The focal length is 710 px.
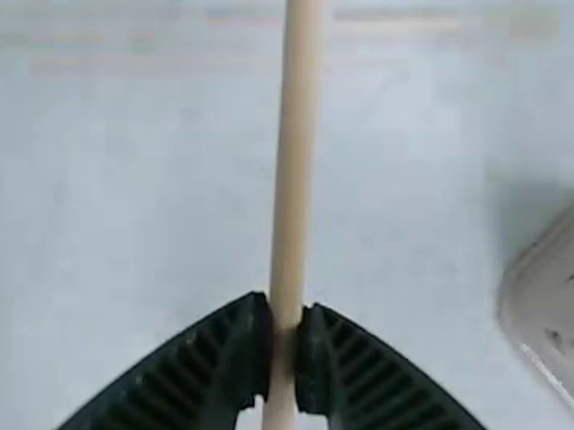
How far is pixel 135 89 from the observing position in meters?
0.22

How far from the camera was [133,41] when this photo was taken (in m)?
0.22

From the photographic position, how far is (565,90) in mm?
240

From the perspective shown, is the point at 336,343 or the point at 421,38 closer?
the point at 336,343

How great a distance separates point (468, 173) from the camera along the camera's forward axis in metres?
0.24

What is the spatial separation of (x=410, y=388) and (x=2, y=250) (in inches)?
6.09

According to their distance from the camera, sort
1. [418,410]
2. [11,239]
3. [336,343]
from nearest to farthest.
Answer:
[418,410], [336,343], [11,239]

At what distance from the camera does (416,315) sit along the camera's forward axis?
0.770 feet

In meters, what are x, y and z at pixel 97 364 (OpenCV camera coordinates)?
(-0.059, 0.046, 0.223)

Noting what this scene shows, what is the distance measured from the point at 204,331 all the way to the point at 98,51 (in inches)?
5.08

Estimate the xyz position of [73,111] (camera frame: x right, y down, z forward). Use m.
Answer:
(-0.065, -0.032, 0.222)

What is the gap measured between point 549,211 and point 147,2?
0.485 feet

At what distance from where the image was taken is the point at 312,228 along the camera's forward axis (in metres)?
0.23

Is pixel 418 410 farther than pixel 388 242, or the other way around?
pixel 388 242

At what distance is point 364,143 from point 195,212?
59mm

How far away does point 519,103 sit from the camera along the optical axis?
23.8cm

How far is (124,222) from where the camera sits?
8.83 inches

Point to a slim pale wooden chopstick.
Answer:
[294,122]
